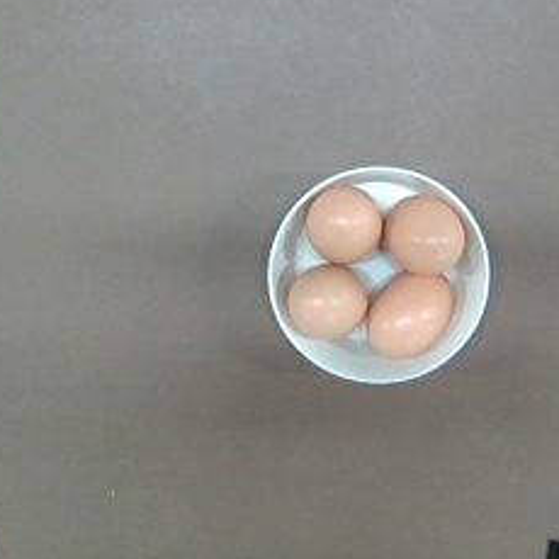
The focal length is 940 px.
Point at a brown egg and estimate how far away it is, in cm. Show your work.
Location: (411, 312)
Edge pixels: (375, 351), (445, 280)
Size in the image = √((445 - 375)² + (351 - 280)²) = 100 px
Real size ≈ 5.4 cm
Depth = focal length × real size / size in the image = 940 × 5.4 / 100 = 50.8 cm
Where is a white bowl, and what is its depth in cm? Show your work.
Location: (346, 358)
Edge pixels: (268, 275), (489, 275)
Size in the image = 489 - 268 = 221 px
Real size ≈ 12.0 cm
Depth = focal length × real size / size in the image = 940 × 12.0 / 221 = 51.0 cm
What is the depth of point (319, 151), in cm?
54.0
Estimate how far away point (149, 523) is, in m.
0.575
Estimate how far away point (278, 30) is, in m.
0.530
